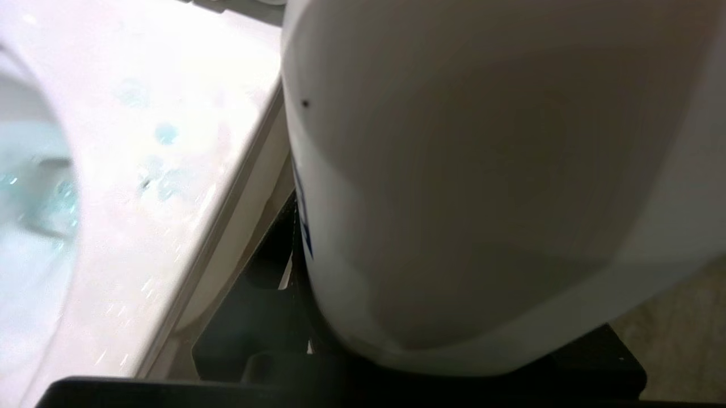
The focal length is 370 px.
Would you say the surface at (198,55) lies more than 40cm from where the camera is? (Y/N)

N

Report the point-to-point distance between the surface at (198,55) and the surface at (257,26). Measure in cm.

4.1cm

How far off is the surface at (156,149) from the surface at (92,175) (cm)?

4.2cm

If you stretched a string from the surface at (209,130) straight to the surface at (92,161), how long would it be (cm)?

7.3cm

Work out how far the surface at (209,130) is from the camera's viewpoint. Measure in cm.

23.2cm

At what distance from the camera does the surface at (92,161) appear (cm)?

22.5cm

